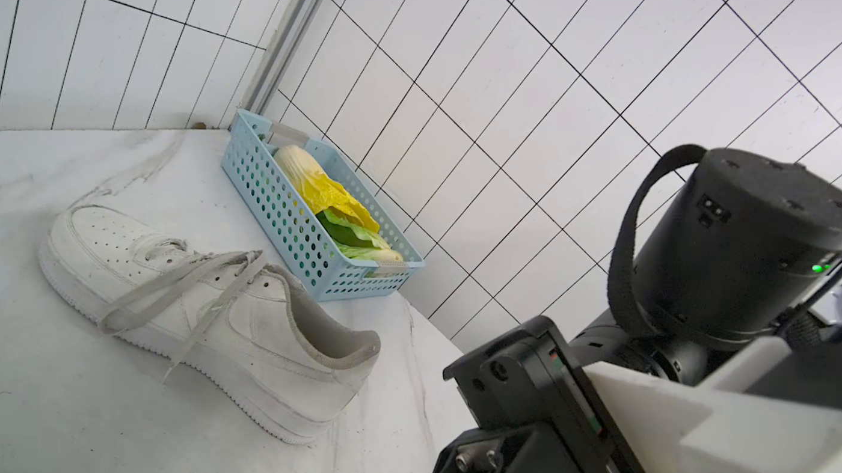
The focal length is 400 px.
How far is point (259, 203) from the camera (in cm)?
54.2
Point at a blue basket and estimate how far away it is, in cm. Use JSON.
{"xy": [337, 277], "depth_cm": 50.2}
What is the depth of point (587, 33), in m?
0.561
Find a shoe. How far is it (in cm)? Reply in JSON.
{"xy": [225, 313], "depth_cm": 31.3}
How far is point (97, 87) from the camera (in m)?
0.455
